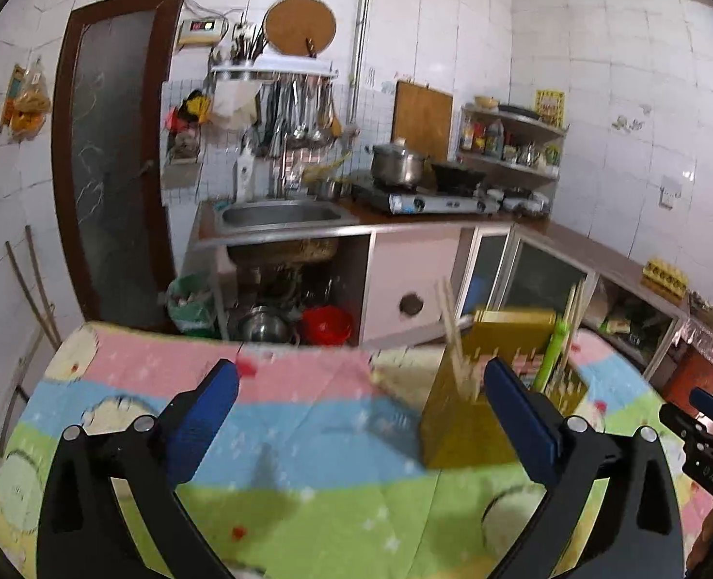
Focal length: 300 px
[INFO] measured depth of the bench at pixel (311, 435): 31 cm
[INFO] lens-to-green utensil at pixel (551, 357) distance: 28 cm
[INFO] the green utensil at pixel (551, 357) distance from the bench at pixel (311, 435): 28 cm
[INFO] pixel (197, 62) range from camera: 91 cm
